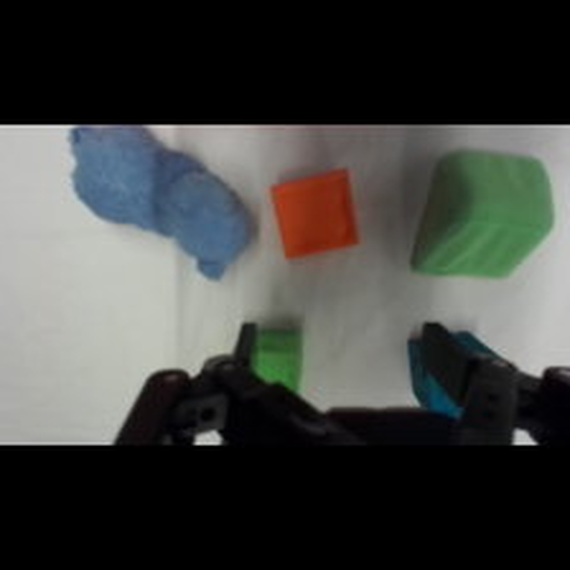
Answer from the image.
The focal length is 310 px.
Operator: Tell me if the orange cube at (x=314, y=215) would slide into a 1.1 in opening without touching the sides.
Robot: no
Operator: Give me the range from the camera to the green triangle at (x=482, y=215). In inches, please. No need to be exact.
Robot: 9 in.
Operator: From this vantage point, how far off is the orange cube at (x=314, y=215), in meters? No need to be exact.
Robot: Roughly 0.22 m.
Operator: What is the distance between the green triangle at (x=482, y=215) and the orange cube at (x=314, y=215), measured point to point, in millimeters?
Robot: That's roughly 117 mm.
